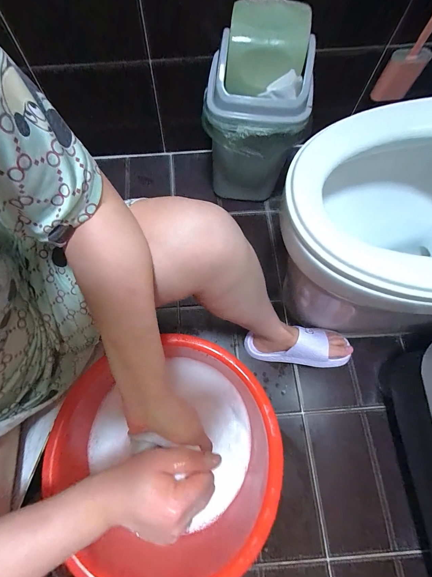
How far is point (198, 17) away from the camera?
0.673m

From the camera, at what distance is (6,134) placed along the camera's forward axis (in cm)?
19.2

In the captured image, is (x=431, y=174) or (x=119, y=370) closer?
(x=119, y=370)

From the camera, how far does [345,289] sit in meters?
0.396

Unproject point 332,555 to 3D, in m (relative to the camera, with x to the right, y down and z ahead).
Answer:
(0.260, 0.604, 0.575)

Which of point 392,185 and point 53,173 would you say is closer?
point 53,173

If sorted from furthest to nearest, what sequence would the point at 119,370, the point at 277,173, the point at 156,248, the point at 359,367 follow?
the point at 277,173, the point at 359,367, the point at 156,248, the point at 119,370

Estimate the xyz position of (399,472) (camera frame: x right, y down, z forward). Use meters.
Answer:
(0.433, 0.441, 0.630)

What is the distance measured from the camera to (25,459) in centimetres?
38.2

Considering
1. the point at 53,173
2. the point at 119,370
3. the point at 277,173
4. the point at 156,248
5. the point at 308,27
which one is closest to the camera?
the point at 53,173

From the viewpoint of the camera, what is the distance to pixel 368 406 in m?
0.697

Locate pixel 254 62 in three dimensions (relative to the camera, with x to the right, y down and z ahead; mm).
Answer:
(84, -509, 652)

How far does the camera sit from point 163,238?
326mm

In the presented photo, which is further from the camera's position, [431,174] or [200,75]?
[200,75]

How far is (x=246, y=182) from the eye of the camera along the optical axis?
94.2 centimetres

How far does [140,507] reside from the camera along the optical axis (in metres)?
0.231

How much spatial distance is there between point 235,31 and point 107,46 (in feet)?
1.141

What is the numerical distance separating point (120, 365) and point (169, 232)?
0.542 feet

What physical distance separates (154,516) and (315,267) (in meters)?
0.353

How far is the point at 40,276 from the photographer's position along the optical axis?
1.191 feet

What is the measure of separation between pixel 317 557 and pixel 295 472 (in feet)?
0.542

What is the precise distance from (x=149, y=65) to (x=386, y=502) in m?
1.241

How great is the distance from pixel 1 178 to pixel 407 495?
923mm
